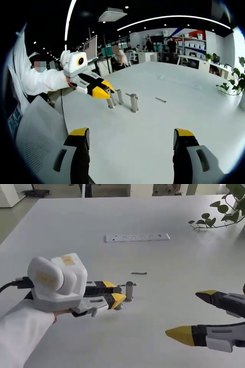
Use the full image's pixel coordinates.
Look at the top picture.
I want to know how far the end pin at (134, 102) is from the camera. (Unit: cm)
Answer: About 25.7cm
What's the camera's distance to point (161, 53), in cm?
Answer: About 383.6cm
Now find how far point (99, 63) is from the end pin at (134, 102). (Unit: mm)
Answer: About 2109mm
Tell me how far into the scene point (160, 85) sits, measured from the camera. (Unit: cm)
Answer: About 42.0cm
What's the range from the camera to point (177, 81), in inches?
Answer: About 17.6in
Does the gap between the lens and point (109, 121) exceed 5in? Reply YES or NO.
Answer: YES
